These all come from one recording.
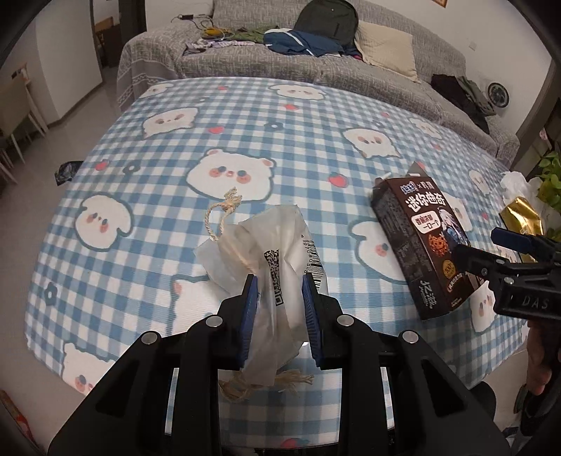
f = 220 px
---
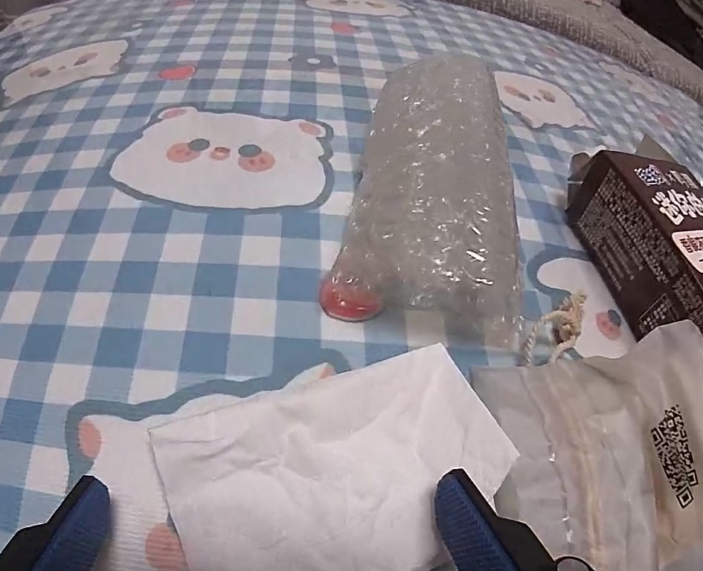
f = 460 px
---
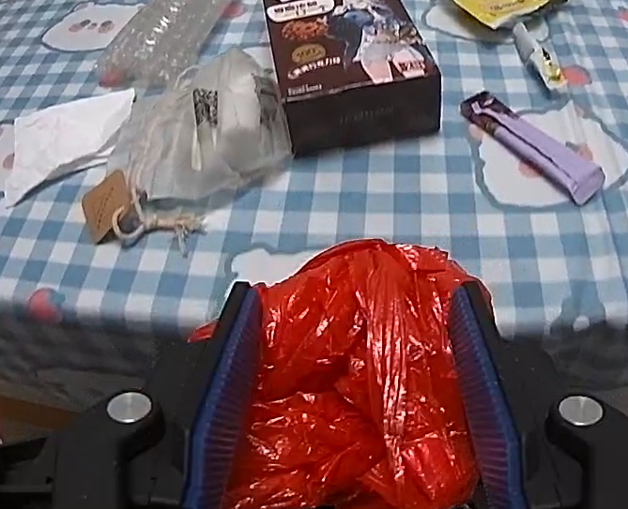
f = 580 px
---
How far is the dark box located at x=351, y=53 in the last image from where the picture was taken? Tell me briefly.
Maybe 0.317 metres.
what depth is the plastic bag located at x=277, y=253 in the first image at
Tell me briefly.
Maybe 0.123 metres.
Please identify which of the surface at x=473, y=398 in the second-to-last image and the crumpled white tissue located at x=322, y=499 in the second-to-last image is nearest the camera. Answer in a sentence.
It's the crumpled white tissue located at x=322, y=499 in the second-to-last image.
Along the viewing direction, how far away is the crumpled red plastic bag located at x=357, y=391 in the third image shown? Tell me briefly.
0.116 metres.
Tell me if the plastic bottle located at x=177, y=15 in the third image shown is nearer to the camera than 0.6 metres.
Yes.
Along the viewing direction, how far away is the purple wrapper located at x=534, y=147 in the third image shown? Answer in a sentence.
It's roughly 0.311 metres from the lens.
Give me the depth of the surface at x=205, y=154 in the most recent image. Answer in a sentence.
Its depth is about 0.314 metres.
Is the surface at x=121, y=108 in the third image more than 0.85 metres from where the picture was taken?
No.
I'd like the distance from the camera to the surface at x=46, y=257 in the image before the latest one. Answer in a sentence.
Its depth is about 0.152 metres.
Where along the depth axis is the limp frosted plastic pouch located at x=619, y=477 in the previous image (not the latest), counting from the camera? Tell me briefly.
Roughly 0.111 metres from the viewpoint.
